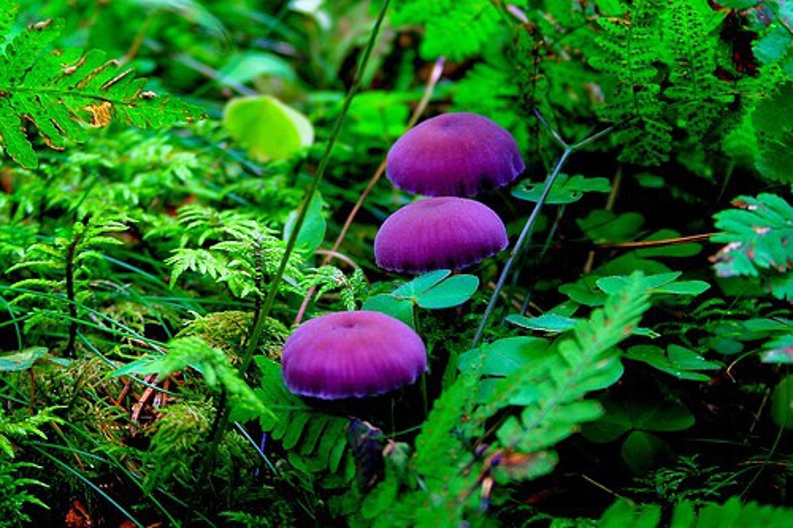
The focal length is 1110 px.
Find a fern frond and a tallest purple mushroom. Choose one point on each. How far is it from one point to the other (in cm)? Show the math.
Fern frond: pixel (570, 376), depth ≈ 25.6 cm
Tallest purple mushroom: pixel (454, 157), depth ≈ 36.0 cm
Offset in the image plane ≈ 6.4 cm
Depth offset = 36.0 - 25.6 = 10.4 cm
Straight-line distance = √(offset in the image plane² + depth offset²) = √(6.4² + 10.4²) = 12.2 cm
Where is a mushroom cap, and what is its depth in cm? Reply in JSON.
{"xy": [352, 355], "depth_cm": 28.6}
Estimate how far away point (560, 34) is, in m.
0.45
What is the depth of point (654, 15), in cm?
36.7
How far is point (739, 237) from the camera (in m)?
0.27
